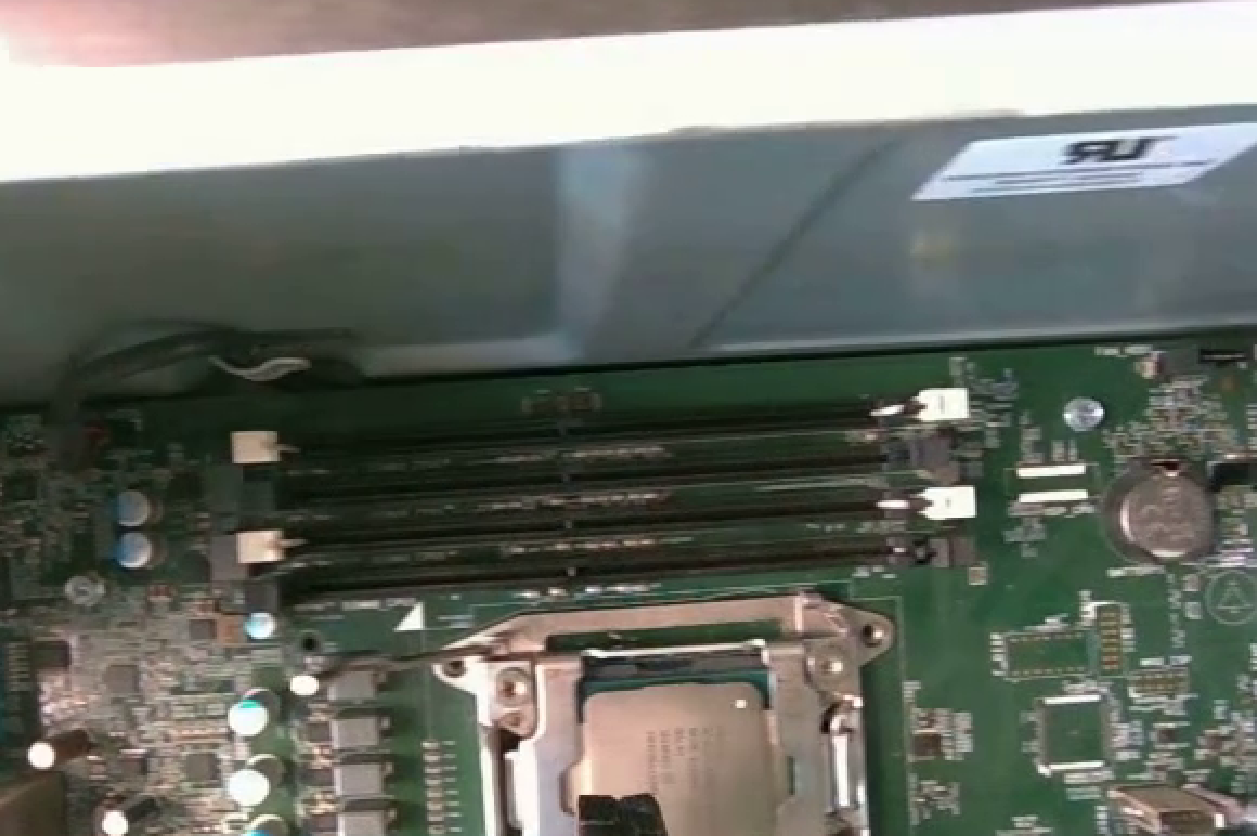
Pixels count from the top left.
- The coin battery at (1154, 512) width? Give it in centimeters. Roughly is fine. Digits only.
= 2
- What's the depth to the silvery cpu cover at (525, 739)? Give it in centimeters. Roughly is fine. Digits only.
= 18
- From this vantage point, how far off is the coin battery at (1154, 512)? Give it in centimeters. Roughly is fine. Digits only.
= 19
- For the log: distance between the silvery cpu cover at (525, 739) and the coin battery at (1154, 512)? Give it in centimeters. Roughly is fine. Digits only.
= 15
